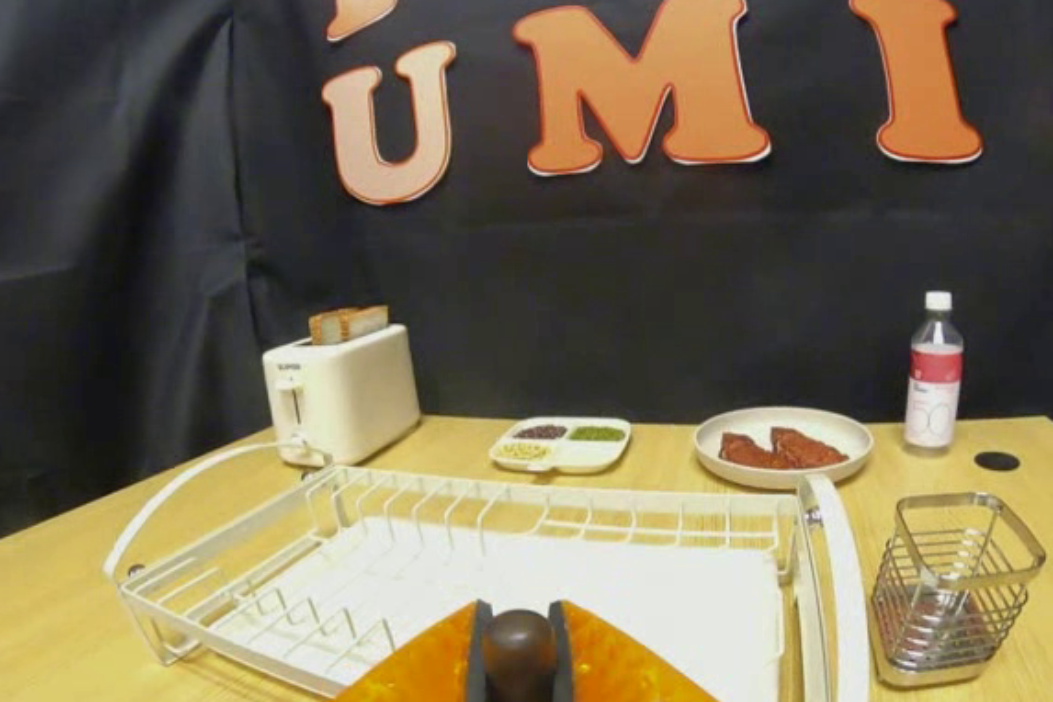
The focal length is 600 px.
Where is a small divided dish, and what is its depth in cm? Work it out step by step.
Location: (559, 443)
Edge pixels: (495, 441), (626, 447)
Size in the image = sqrt((626 - 495)^2 + (447 - 441)^2) = 131 px
Real size: about 15.3 cm
Distance = focal length * real size / size in the image = 600 * 15.3 / 131 = 70.1 cm
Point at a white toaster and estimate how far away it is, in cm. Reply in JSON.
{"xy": [339, 384], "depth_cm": 63.6}
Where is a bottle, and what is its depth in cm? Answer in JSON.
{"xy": [934, 357], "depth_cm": 49.1}
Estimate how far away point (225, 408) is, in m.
1.005
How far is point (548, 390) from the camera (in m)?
0.870
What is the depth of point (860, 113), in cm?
61.2
